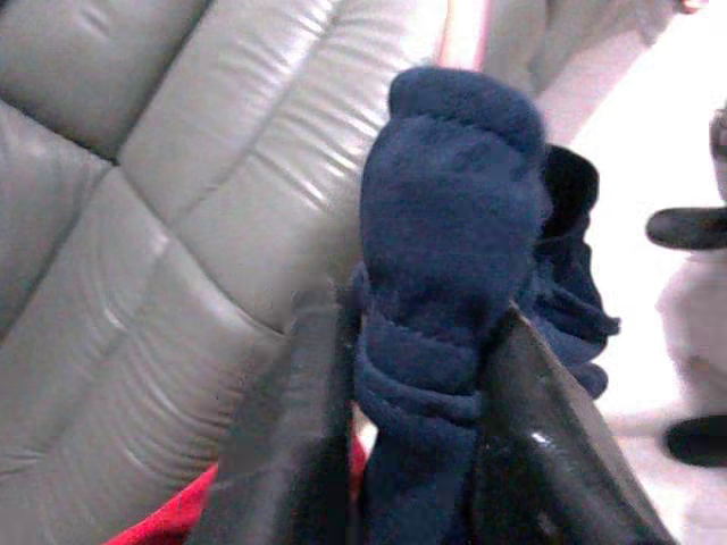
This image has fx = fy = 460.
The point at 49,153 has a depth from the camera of 29.1 inches.
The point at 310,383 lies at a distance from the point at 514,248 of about 1.4 inches.
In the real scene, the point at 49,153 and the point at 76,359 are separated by 13.8 inches, point to point.
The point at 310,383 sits 2.4 inches from the camera.
